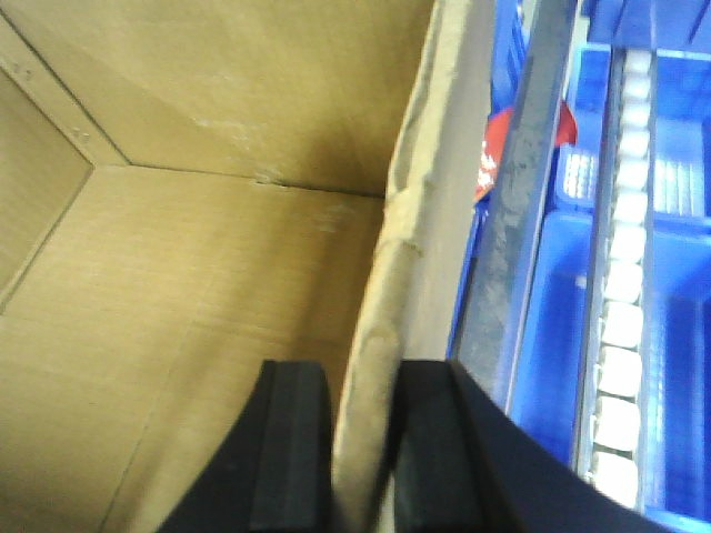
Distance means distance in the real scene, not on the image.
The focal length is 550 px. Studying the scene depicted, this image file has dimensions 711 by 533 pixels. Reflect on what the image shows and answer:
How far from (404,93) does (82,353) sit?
242mm

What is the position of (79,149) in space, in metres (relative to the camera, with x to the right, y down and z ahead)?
(-0.203, -0.074, 0.408)

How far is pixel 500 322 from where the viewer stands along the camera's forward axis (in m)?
0.365

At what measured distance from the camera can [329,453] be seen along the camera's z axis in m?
0.088

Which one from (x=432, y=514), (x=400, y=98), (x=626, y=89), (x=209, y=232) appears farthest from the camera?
(x=626, y=89)

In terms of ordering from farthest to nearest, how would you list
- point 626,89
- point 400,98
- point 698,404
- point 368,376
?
point 698,404 → point 626,89 → point 400,98 → point 368,376

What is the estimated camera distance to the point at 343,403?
0.321 feet

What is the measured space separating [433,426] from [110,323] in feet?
0.981

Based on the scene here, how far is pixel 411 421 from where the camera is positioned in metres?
0.090

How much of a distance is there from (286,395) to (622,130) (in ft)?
1.509

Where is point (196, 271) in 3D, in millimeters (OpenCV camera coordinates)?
(-101, 14, 350)

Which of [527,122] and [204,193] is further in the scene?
[527,122]

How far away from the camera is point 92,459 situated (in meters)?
0.300

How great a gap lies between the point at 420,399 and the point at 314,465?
0.025m

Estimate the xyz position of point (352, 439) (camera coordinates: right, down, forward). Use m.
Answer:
(0.000, 0.032, 0.094)

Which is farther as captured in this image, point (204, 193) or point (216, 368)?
point (204, 193)

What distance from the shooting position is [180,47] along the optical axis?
0.922ft

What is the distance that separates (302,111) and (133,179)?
0.170m

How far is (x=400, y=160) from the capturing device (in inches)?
4.63

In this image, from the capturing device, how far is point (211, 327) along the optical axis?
12.89 inches

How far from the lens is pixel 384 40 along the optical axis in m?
0.236

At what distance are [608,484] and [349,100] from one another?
0.297m
